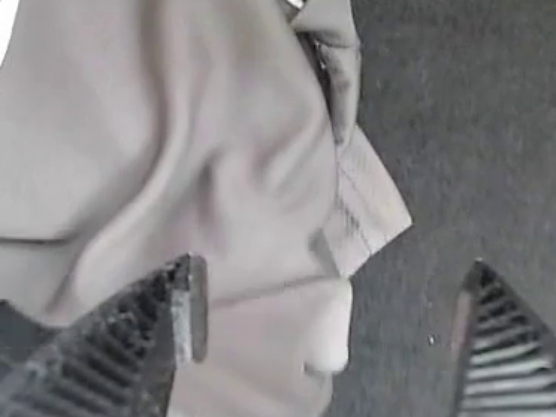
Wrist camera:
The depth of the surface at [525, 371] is 0.102m.
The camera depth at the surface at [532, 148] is 0.235m.
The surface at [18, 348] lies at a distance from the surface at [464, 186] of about 0.163m.
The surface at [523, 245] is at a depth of 0.244m.
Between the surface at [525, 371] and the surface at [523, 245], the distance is 0.150m.
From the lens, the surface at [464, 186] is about 0.236m away.
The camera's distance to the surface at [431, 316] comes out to 0.247m.
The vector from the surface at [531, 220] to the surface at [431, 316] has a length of 0.048m.
